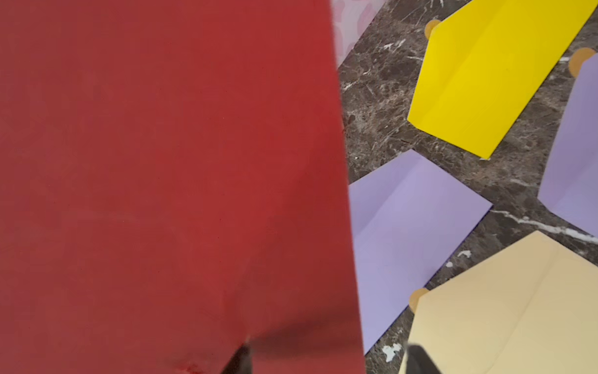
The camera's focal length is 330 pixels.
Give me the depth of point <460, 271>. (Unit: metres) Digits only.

0.317

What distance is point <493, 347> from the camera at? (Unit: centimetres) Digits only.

27.0

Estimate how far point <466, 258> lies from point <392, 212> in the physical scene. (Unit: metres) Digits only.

0.104

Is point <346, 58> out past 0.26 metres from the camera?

Yes

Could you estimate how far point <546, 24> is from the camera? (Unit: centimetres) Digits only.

34.6

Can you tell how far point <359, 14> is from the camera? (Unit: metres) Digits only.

0.641

